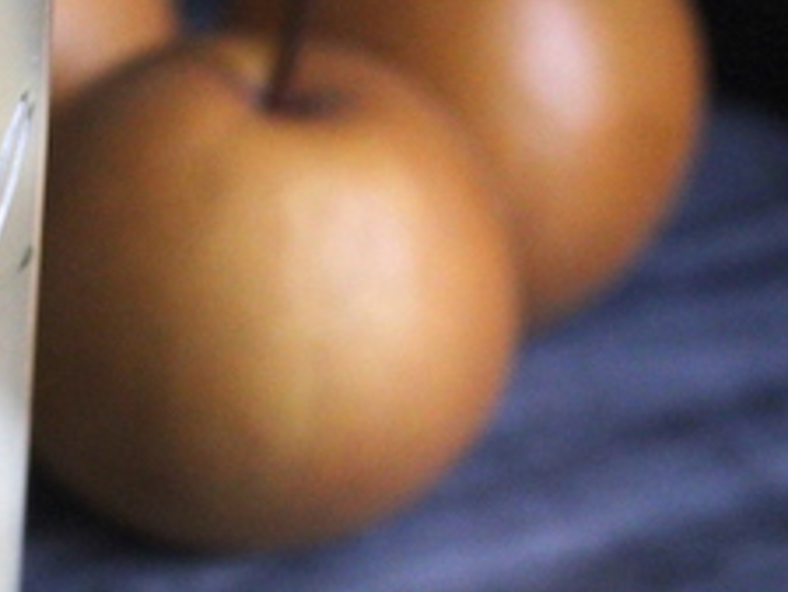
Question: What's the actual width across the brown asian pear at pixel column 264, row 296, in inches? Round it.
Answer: Roughly 3 inches.

